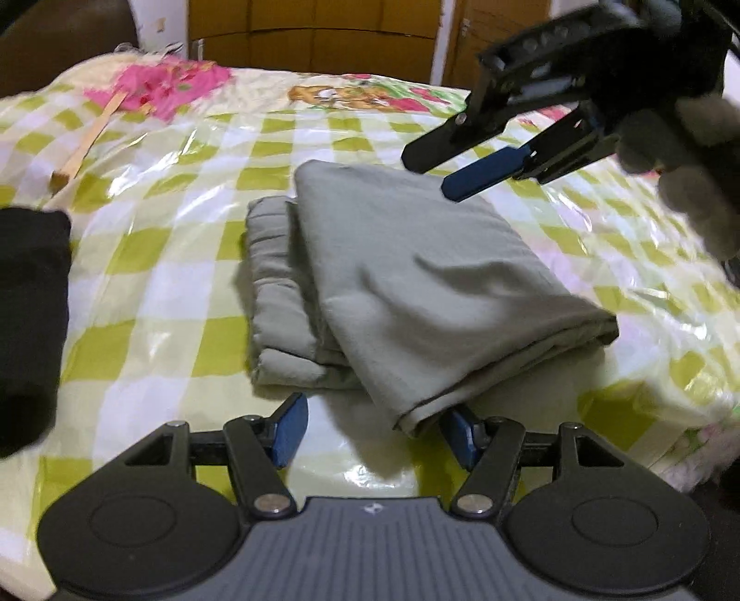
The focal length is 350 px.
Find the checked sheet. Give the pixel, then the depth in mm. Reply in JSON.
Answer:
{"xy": [185, 278], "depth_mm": 240}

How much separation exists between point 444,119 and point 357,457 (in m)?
0.677

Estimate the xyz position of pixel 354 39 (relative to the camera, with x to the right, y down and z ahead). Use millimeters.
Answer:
(-115, -1847, 1693)

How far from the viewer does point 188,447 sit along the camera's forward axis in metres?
0.079

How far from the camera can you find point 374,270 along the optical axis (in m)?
0.189

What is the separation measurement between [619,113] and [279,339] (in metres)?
0.209

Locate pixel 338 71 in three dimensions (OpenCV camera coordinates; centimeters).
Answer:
(-22.8, -167.6, 185.5)

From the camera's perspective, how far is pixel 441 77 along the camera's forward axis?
2.358 metres

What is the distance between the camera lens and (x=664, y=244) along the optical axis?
416 millimetres

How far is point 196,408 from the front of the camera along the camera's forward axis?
0.160m

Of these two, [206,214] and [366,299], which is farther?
[206,214]

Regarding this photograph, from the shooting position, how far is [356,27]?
1.623 m

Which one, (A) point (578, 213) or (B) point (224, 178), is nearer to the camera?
(B) point (224, 178)

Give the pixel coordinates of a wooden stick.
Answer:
(88, 139)

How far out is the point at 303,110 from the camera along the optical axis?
0.579 m

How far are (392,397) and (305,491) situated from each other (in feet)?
0.212

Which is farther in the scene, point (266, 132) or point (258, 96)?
point (258, 96)

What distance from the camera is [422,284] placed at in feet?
0.626

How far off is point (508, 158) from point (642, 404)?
7.03 inches

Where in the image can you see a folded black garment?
(28,315)
